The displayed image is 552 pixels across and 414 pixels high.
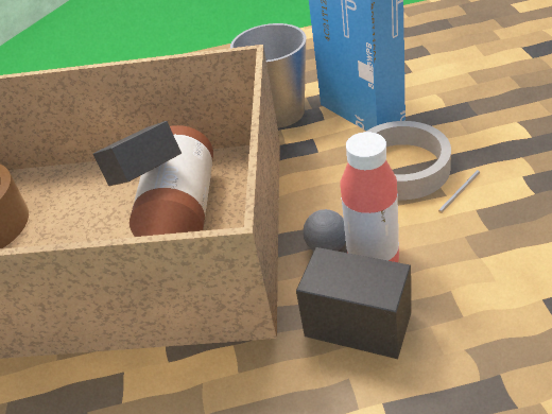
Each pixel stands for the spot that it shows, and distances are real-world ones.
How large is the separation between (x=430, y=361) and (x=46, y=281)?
0.953 feet

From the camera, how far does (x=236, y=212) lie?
641 mm

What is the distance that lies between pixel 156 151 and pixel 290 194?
150 mm

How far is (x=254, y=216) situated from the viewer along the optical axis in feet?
1.529

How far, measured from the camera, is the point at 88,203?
684 mm

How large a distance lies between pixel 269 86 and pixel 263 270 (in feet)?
0.779

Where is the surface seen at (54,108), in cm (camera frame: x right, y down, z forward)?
(-23.3, -10.3, 68.9)

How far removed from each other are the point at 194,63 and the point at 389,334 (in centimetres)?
33.1

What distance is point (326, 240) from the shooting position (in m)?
0.563

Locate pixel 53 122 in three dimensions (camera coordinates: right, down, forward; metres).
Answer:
(-0.238, -0.090, 0.701)

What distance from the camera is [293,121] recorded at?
0.739 meters

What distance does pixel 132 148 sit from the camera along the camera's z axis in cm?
55.3

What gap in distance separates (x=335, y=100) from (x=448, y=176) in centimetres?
16.2

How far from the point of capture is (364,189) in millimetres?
502

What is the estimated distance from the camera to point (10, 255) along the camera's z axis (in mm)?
469

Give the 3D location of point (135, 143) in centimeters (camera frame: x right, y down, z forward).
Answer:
(-11.9, -5.4, 55.5)

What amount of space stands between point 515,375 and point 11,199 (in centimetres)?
48.0

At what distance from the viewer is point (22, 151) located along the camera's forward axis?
28.67 inches
